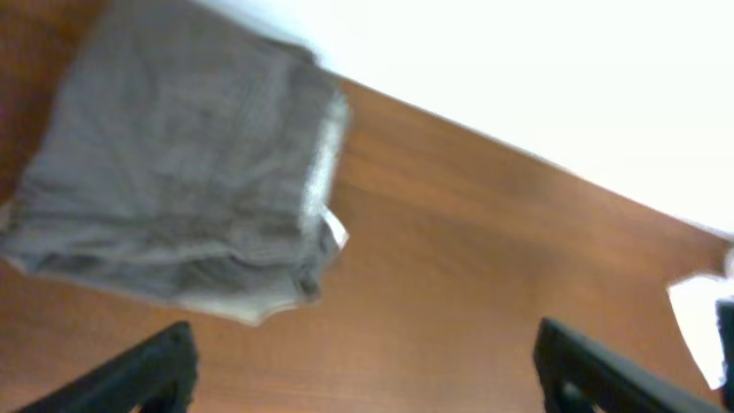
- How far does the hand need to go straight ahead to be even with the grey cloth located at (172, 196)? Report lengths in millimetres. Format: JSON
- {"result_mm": 248}
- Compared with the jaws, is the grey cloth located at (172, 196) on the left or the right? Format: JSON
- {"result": "left"}
